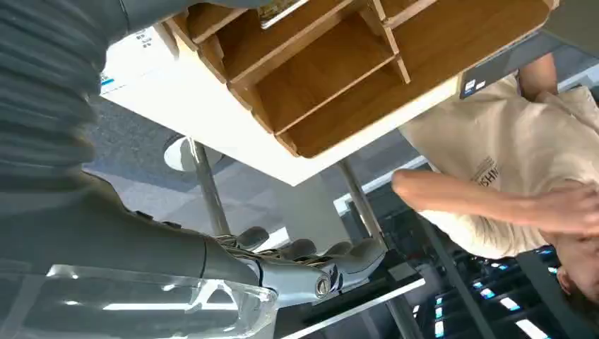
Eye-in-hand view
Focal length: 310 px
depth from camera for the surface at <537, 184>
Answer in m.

~0.711m

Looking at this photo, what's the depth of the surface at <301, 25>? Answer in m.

~0.182m

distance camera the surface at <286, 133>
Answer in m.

~0.252m

